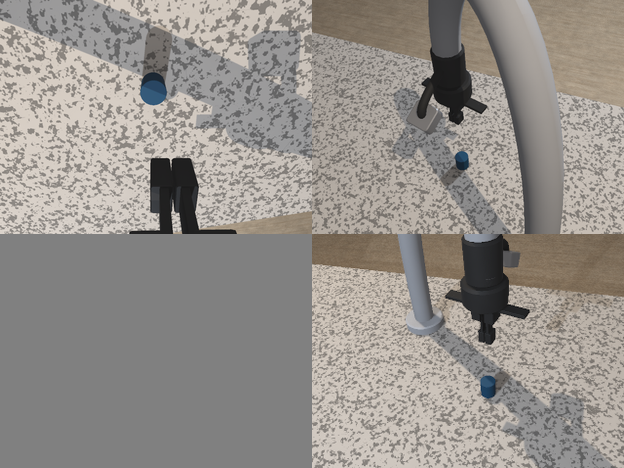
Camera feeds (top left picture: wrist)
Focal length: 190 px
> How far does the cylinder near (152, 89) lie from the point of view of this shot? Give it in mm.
204 mm
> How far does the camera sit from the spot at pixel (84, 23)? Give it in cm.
20.4 cm
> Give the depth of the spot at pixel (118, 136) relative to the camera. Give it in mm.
269 mm
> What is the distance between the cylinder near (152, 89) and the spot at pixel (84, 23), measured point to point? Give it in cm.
10.1 cm
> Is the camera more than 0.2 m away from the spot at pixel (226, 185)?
Yes
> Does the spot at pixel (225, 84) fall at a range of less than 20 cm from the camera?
No
